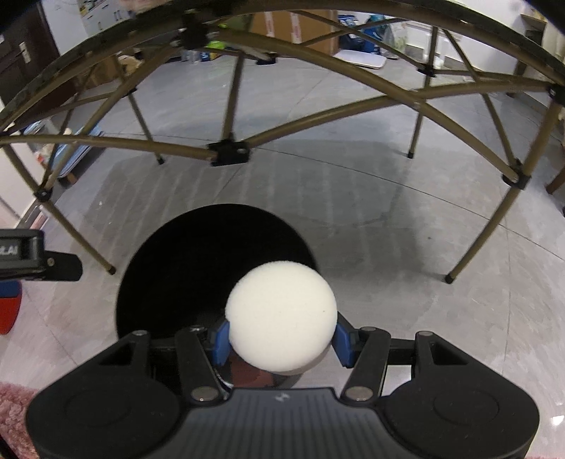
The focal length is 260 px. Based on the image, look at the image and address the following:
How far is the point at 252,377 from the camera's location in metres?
0.410

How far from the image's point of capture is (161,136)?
0.903 m

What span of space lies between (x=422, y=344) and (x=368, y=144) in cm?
80.6

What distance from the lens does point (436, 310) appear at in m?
0.472

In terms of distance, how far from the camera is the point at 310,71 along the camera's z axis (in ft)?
3.709

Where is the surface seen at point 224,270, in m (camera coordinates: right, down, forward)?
(-0.090, 0.024, 0.392)

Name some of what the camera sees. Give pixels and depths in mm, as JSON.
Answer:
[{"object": "white foam ball", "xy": [280, 316], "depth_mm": 111}]

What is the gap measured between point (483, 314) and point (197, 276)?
1.921ft

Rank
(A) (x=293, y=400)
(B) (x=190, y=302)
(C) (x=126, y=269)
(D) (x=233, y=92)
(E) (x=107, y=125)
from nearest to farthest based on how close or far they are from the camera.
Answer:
(A) (x=293, y=400)
(C) (x=126, y=269)
(D) (x=233, y=92)
(B) (x=190, y=302)
(E) (x=107, y=125)

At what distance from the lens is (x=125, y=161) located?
2.774 feet

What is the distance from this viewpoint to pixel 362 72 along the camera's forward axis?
18.0 centimetres

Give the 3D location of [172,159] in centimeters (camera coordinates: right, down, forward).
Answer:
(-38.2, -32.5, 79.9)

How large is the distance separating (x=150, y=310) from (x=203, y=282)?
10.7 centimetres

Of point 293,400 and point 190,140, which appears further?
point 190,140

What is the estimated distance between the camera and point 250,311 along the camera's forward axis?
0.114 metres

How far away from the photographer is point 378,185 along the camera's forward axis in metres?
0.656

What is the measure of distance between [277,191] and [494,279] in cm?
60.3

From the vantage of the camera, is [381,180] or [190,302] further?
[381,180]
